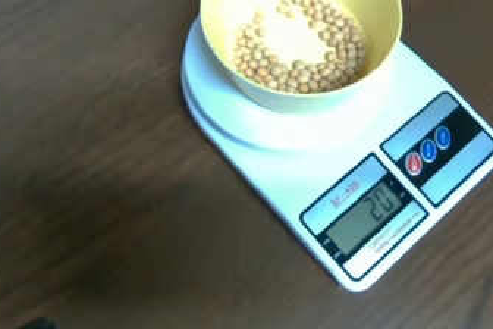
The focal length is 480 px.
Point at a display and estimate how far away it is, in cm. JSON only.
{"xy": [374, 209], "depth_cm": 30.5}
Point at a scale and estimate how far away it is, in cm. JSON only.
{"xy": [361, 169], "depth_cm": 31.1}
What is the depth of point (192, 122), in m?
0.342
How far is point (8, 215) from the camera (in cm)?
31.3
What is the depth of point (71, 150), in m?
0.331
